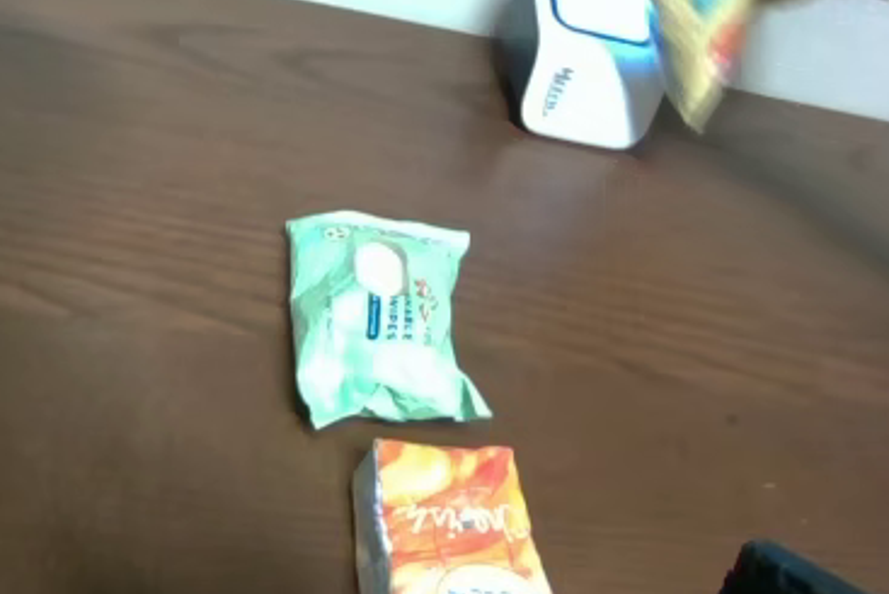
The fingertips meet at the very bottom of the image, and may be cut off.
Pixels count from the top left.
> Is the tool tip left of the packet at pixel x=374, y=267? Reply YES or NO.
YES
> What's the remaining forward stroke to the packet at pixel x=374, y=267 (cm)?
roughly 22.1 centimetres
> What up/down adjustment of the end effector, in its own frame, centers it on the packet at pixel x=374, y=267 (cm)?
down: 5.3 centimetres
